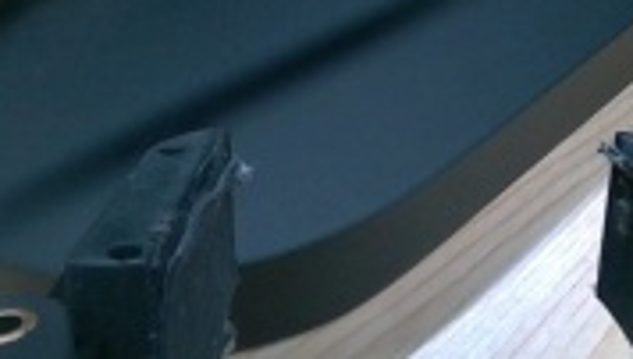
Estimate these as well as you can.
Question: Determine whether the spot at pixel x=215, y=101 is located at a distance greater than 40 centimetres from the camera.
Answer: no

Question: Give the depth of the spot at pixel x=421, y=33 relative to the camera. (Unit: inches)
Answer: 8.4

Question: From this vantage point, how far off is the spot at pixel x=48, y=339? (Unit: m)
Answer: 0.067

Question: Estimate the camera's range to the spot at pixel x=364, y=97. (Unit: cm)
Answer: 19.8

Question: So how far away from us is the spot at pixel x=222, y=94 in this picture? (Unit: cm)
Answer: 20.1

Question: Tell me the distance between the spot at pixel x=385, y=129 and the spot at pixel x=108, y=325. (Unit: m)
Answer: 0.127

